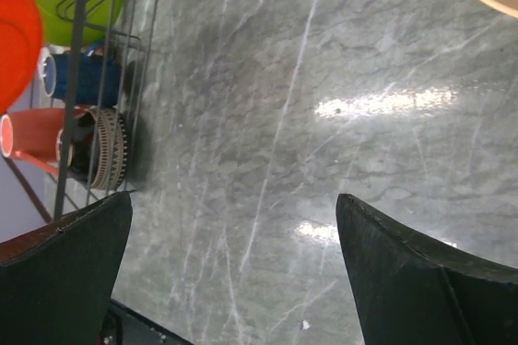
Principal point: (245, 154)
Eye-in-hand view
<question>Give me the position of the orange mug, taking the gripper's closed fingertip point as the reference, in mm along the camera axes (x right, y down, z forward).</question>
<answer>(-281, -47, 326)</answer>
